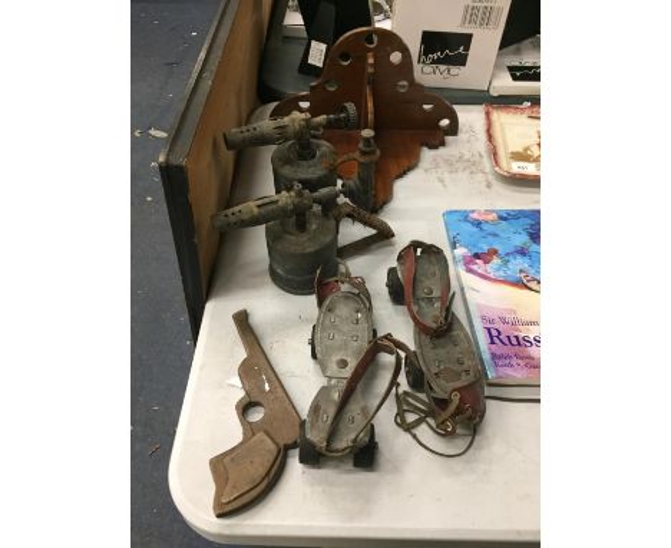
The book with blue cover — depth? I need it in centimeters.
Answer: approx. 111.8 centimeters
